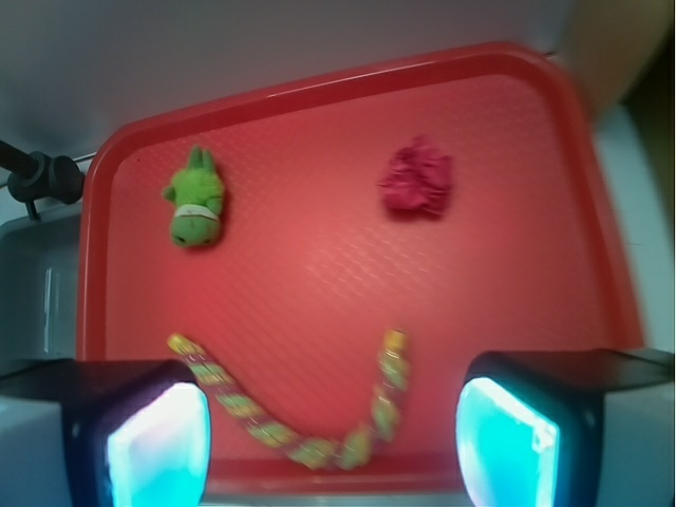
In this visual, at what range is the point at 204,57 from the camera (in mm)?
284

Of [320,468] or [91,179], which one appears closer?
[320,468]

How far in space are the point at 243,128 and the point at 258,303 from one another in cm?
16.0

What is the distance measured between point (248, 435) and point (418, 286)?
0.171 metres

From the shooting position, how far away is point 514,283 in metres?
0.245

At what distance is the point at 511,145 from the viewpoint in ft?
0.858

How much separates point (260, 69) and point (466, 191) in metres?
0.201

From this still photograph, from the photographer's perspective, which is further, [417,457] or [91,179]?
[91,179]

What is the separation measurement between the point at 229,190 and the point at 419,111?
0.173m

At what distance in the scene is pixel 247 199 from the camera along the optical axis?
0.298m

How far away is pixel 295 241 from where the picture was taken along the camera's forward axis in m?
0.284

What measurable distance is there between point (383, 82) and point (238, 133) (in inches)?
5.32

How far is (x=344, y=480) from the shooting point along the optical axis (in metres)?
0.226

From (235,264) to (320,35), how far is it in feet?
0.645

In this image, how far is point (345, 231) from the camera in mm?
277

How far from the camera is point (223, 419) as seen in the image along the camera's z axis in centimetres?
26.5

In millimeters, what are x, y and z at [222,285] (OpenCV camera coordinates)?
(-83, 23, 290)

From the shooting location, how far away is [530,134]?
260 millimetres

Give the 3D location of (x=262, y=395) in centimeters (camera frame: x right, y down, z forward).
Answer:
(-4.5, 10.6, 26.7)

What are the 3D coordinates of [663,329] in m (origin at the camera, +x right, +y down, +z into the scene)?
(0.243, 0.050, 0.220)
